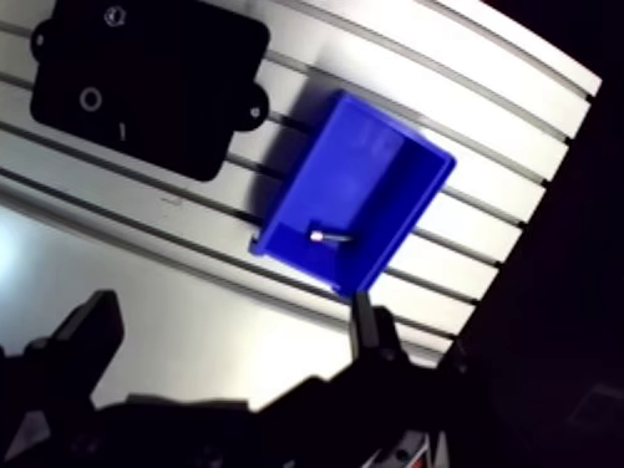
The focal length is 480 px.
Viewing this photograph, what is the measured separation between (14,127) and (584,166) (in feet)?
4.852

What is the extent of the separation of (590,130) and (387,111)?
3.867 ft

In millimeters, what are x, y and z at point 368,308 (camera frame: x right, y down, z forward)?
(18, 23, 149)

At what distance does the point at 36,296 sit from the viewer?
0.483 metres

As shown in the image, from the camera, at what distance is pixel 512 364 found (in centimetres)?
165.6

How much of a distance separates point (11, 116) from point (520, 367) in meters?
1.797

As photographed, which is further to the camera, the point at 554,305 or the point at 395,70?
the point at 554,305

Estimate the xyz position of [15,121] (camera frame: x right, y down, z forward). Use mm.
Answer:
(-302, -117, 409)

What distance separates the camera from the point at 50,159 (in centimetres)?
42.7

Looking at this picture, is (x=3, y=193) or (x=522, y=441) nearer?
(x=3, y=193)

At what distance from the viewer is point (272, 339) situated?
19.72 inches

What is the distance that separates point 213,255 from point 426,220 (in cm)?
21.4

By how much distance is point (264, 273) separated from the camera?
0.485 meters

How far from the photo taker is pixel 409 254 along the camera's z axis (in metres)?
0.469

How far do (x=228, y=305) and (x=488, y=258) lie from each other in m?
0.275

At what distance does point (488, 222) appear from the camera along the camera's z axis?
45.4 centimetres

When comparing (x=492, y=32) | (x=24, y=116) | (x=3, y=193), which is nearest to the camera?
(x=492, y=32)

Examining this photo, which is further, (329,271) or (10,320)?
(10,320)

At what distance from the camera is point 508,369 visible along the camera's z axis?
1.668 m

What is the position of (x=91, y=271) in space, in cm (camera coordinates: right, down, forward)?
(-23.5, 3.9, 46.9)

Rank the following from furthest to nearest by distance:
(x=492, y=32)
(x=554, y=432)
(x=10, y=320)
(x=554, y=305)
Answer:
(x=554, y=432) > (x=554, y=305) > (x=10, y=320) > (x=492, y=32)

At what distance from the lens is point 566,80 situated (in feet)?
1.301

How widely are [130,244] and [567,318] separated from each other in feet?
5.308
